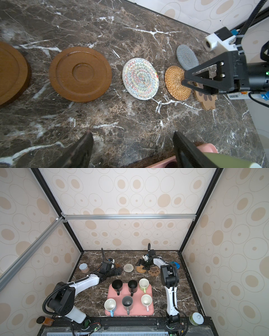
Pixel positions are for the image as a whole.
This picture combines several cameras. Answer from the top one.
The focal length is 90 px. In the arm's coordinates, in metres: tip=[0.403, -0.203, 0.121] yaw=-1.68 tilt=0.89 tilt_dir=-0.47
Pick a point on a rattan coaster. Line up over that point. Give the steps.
Rattan coaster: at (174, 83)
Going straight down, the gripper lands at: (110, 130)
Error right in the image ≈ 0.183 m
Error up in the image ≈ 0.118 m
Image right, in the arm's axes = (cos(yaw), sin(yaw)) = (cos(-1.68), sin(-1.68)) = (-0.109, -0.994)
Image up, in the arm's axes = (-sin(yaw), cos(yaw)) = (0.994, -0.109)
Move = error right · image right + error up · image up = 0.183 · (-0.109, -0.994) + 0.118 · (0.994, -0.109) = (0.097, -0.195) m
Goal = tip + move = (0.403, -0.203) + (0.097, -0.195) = (0.500, -0.398) m
Length of the move = √(0.097² + (-0.195)²) = 0.218 m
Lined up before the move (within 0.02 m)? 0.218 ≥ 0.02, so no
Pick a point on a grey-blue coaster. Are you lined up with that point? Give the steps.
Grey-blue coaster: at (187, 57)
Going straight down, the gripper lands at: (110, 130)
Error right in the image ≈ 0.263 m
Error up in the image ≈ 0.223 m
Image right, in the arm's axes = (cos(yaw), sin(yaw)) = (cos(-1.68), sin(-1.68)) = (-0.109, -0.994)
Image up, in the arm's axes = (-sin(yaw), cos(yaw)) = (0.994, -0.109)
Move = error right · image right + error up · image up = 0.263 · (-0.109, -0.994) + 0.223 · (0.994, -0.109) = (0.193, -0.286) m
Goal = tip + move = (0.403, -0.203) + (0.193, -0.286) = (0.596, -0.489) m
Length of the move = √(0.193² + (-0.286)²) = 0.345 m
Lined up (within 0.02 m)? 0.345 ≥ 0.02, so no
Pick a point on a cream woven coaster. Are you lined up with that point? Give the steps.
Cream woven coaster: at (140, 79)
Going straight down, the gripper lands at: (110, 130)
Error right in the image ≈ 0.065 m
Error up in the image ≈ 0.110 m
Image right, in the arm's axes = (cos(yaw), sin(yaw)) = (cos(-1.68), sin(-1.68)) = (-0.109, -0.994)
Image up, in the arm's axes = (-sin(yaw), cos(yaw)) = (0.994, -0.109)
Move = error right · image right + error up · image up = 0.065 · (-0.109, -0.994) + 0.110 · (0.994, -0.109) = (0.102, -0.077) m
Goal = tip + move = (0.403, -0.203) + (0.102, -0.077) = (0.505, -0.280) m
Length of the move = √(0.102² + (-0.077)²) = 0.128 m
Lined up (within 0.02 m)? 0.128 ≥ 0.02, so no
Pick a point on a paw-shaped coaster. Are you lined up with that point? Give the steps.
Paw-shaped coaster: at (206, 100)
Going straight down, the gripper lands at: (110, 130)
Error right in the image ≈ 0.324 m
Error up in the image ≈ 0.079 m
Image right, in the arm's axes = (cos(yaw), sin(yaw)) = (cos(-1.68), sin(-1.68)) = (-0.109, -0.994)
Image up, in the arm's axes = (-sin(yaw), cos(yaw)) = (0.994, -0.109)
Move = error right · image right + error up · image up = 0.324 · (-0.109, -0.994) + 0.079 · (0.994, -0.109) = (0.043, -0.331) m
Goal = tip + move = (0.403, -0.203) + (0.043, -0.331) = (0.446, -0.534) m
Length of the move = √(0.043² + (-0.331)²) = 0.334 m
Lined up (within 0.02 m)? 0.334 ≥ 0.02, so no
